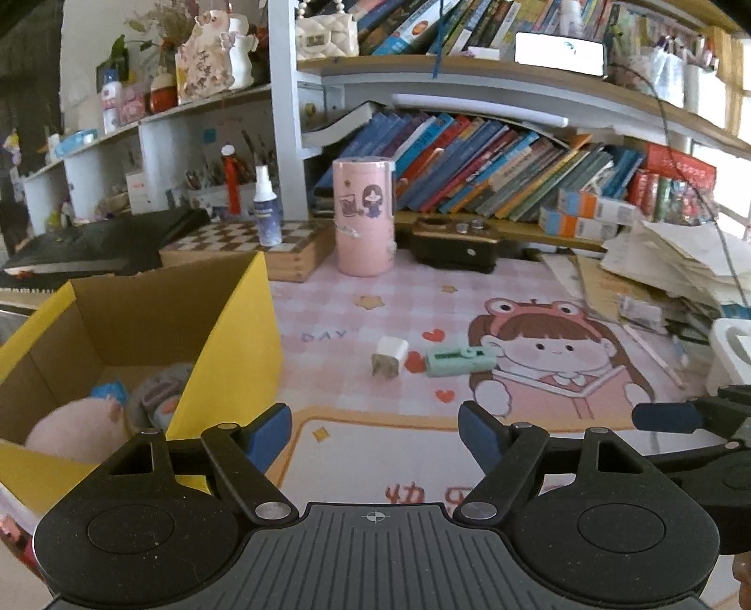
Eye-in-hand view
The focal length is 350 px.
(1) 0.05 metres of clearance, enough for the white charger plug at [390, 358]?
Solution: Yes
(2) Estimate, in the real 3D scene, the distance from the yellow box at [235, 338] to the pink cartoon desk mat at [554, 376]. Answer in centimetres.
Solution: 28.8 centimetres
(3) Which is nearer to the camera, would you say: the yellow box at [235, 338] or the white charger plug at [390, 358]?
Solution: The yellow box
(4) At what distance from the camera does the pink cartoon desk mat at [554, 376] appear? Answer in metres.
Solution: 0.314 metres
